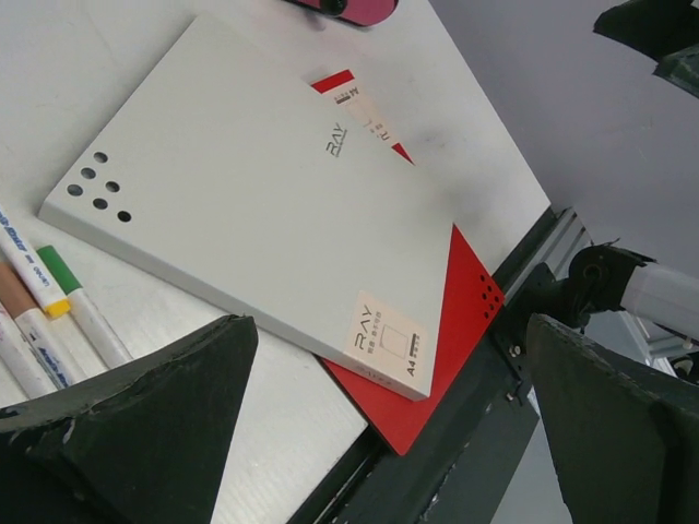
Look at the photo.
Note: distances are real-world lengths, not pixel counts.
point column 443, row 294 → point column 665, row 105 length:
49.5 cm
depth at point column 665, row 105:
66.2 cm
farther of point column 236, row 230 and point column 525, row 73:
point column 525, row 73
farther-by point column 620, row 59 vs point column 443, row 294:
19.5 cm
